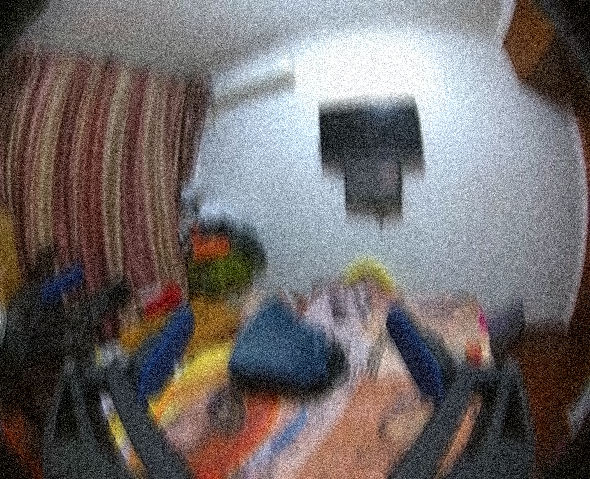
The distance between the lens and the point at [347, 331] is 707 millimetres.
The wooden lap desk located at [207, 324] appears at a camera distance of 875 millimetres.
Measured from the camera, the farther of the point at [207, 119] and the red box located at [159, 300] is the point at [207, 119].
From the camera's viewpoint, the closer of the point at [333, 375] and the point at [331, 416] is the point at [331, 416].
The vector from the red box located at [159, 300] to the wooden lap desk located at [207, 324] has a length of 435 millimetres.
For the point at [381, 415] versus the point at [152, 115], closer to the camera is the point at [381, 415].
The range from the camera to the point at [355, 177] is 1450 millimetres.
